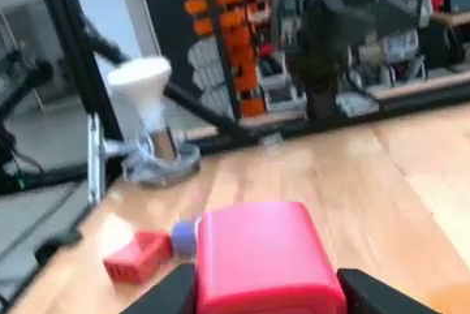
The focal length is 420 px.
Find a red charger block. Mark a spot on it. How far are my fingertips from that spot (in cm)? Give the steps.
Where the fingertips would meet: at (266, 282), depth ≈ 10.9 cm
Red charger block: at (270, 296), depth ≈ 8.3 cm
Ahead = object depth − fingertip depth = 8.3 − 10.9 = -2.6 cm
Right of the fingertips ≈ -0.2 cm
Down from the fingertips ≈ -0.2 cm
Distance = √(ahead² + right² + down²) = √((-2.6)² + (-0.2)² + (-0.2)²) = 2.6 cm
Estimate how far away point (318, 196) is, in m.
0.479
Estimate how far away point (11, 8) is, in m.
4.747
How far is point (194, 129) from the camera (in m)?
0.747
